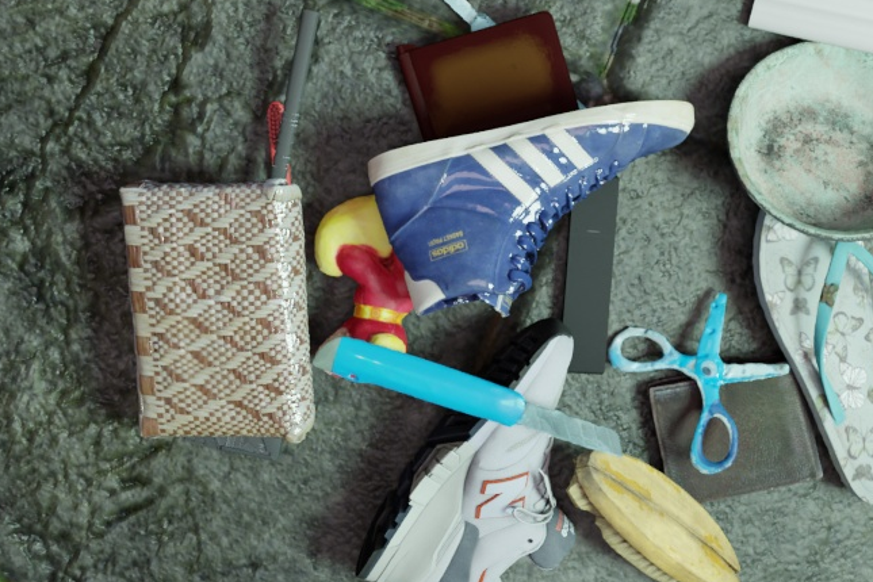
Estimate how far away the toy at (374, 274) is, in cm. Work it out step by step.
Opposite edges: (352, 197), (399, 352)
Real size across the line of sight ~ 11.6 cm
Apparent size = sqrt((399 - 352)**2 + (352 - 197)**2) = 162 px
Focal length ~ 1240 px
Distance = focal length * real size / apparent size = 1240 * 11.6 / 162 = 88.8 cm
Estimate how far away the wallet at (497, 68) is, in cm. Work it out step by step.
Opposite edges: (408, 95), (565, 58)
Real size across the line of sight ~ 11.5 cm
Apparent size = sqrt((565 - 408)**2 + (95 - 58)**2) = 161 px
Distance = focal length * real size / apparent size = 1240 * 11.5 / 161 = 88.6 cm
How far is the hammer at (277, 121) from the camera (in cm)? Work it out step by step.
Opposite edges: (316, 13), (237, 451)
Real size across the line of sight ~ 31.6 cm
Apparent size = sqrt((316 - 237)**2 + (451 - 13)**2) = 445 px
Distance = focal length * real size / apparent size = 1240 * 31.6 / 445 = 88.1 cm
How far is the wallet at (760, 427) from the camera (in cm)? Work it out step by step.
Opposite edges: (655, 439), (816, 439)
Real size across the line of sight ~ 12.3 cm
Apparent size = 816 - 655 = 161 px
Distance = focal length * real size / apparent size = 1240 * 12.3 / 161 = 94.7 cm
